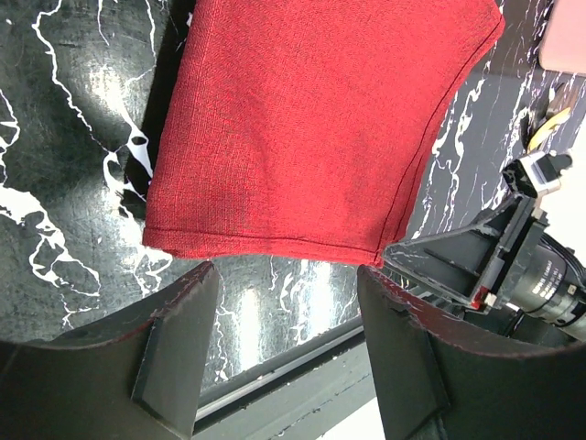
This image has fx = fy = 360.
Operator: Please find the distance between the cloth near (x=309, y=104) and the gripper's fingertips. No need to be exact. Write numbers in words.
Robot: one hundred twenty-seven millimetres
